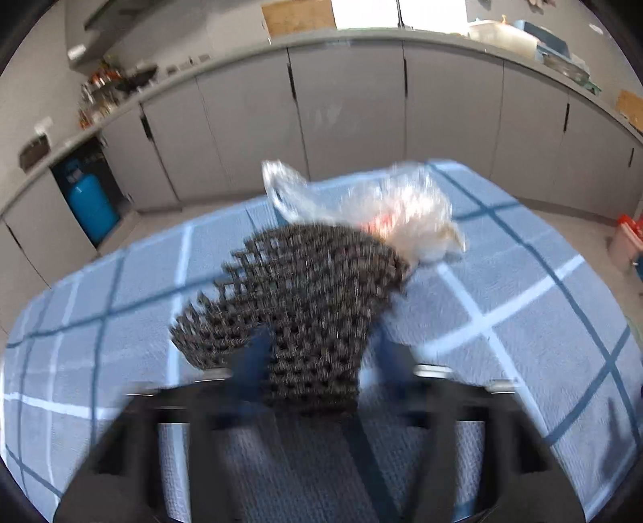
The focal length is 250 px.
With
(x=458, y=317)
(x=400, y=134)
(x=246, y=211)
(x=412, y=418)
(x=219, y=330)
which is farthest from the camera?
(x=400, y=134)

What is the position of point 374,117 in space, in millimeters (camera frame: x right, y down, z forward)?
(220, -579, 845)

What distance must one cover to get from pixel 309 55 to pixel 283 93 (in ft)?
0.639

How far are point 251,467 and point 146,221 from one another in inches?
69.94

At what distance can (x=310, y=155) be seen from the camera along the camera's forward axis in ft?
3.343

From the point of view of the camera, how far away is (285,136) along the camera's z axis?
963 millimetres

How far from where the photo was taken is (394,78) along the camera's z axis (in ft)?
2.319

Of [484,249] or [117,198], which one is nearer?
[484,249]

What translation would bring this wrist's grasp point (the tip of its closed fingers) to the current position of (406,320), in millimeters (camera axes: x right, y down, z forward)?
(59, 2, 24)

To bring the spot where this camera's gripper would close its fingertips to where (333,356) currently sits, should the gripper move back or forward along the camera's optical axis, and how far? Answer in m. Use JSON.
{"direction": "back", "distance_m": 0.032}

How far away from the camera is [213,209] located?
4.202 ft

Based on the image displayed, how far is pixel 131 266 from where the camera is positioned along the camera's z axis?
0.232 metres

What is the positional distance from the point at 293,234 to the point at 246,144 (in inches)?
41.76

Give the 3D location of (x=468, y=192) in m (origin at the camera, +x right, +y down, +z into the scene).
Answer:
(0.179, -0.085, 0.250)

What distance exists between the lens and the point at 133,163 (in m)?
1.102

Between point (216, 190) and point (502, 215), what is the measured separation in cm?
129.5

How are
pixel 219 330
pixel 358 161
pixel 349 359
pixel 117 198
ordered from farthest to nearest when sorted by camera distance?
pixel 117 198, pixel 358 161, pixel 219 330, pixel 349 359

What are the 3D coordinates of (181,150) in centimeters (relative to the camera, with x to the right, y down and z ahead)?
(-70.3, -58.6, 104.1)

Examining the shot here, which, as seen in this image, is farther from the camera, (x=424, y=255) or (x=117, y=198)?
(x=117, y=198)

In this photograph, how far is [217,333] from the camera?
0.395 feet

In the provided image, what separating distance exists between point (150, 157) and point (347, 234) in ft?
4.808

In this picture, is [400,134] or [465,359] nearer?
[465,359]

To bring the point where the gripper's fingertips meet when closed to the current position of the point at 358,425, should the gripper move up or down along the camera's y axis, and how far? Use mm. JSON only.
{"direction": "down", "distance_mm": 53}

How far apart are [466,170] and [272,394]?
36.1 cm

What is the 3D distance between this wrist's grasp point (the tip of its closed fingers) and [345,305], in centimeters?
3.0

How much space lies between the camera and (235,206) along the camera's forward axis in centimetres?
27.3

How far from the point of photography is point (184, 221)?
1281 millimetres
